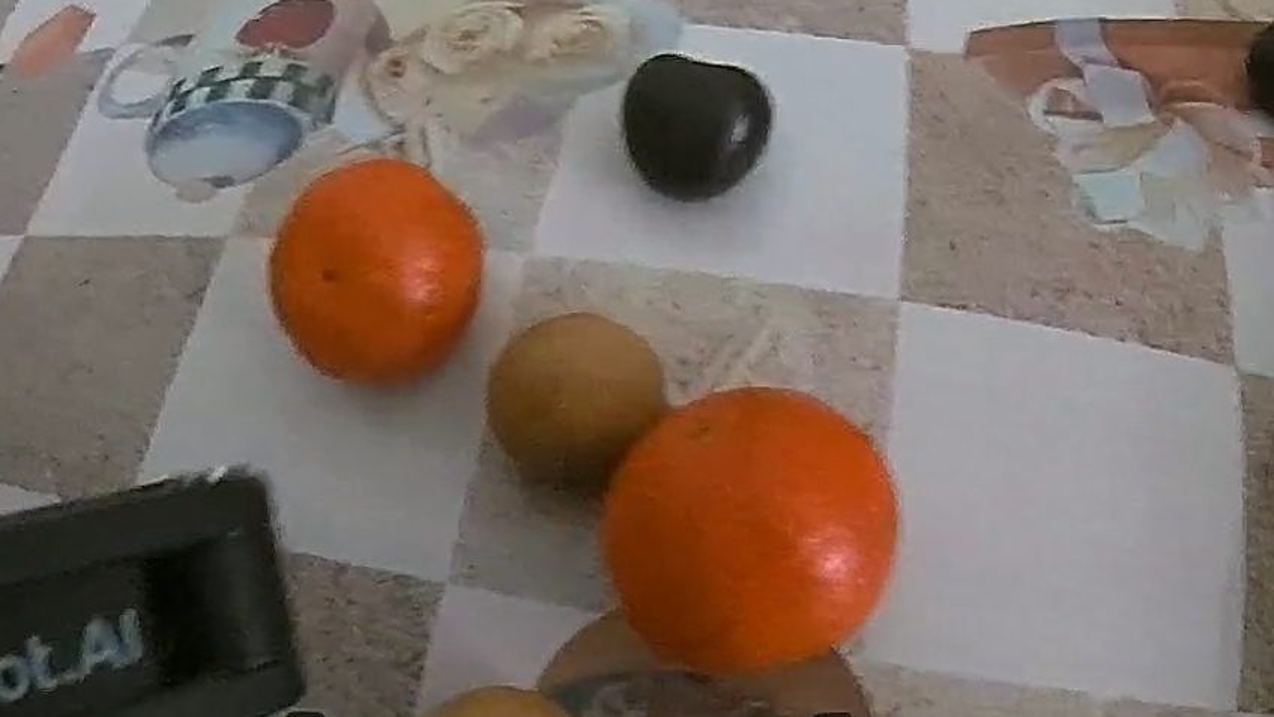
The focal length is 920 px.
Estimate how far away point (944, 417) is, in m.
0.141
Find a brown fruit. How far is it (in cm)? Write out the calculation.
Location: (577, 388)
Edges: (514, 462), (627, 329)
Size in pixels = √((627 - 514)² + (462 - 329)²) = 175 px
True size ≈ 2.6 cm
Distance = focal length · true size / size in pixels = 920 · 2.6 / 175 = 13.7 cm
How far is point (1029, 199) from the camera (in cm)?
14.9
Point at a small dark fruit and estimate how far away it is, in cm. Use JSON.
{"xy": [694, 124], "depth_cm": 14.5}
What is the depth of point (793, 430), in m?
0.112
